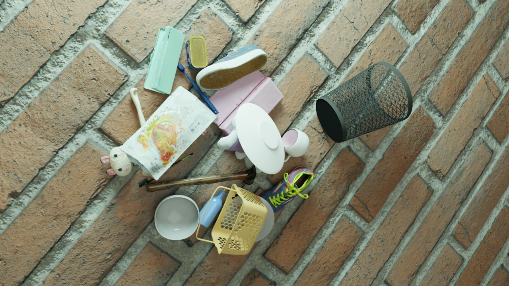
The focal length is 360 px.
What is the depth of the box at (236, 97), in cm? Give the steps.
Opposite edges: (214, 123), (279, 89)
True size ≈ 23.1 cm
Size in the image = √((279 - 214)² + (123 - 89)²) = 73 px
Depth = focal length × true size / size in the image = 360 × 23.1 / 73 = 113.9 cm
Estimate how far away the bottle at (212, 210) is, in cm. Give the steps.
Opposite edges: (224, 190), (201, 225)
True size ≈ 13.0 cm
Size in the image = √((224 - 201)² + (225 - 190)²) = 42 px
Depth = focal length × true size / size in the image = 360 × 13.0 / 42 = 111.4 cm
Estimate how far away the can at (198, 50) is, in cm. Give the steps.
Opposite edges: (194, 34), (198, 70)
True size ≈ 10.6 cm
Size in the image = √((198 - 194)² + (70 - 34)²) = 36 px
Depth = focal length × true size / size in the image = 360 × 10.6 / 36 = 106.0 cm
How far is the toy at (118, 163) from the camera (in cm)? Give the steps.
Opposite edges: (110, 150), (127, 175)
True size ≈ 8.5 cm
Size in the image = √((127 - 110)² + (175 - 150)²) = 30 px
Depth = focal length × true size / size in the image = 360 × 8.5 / 30 = 102.0 cm
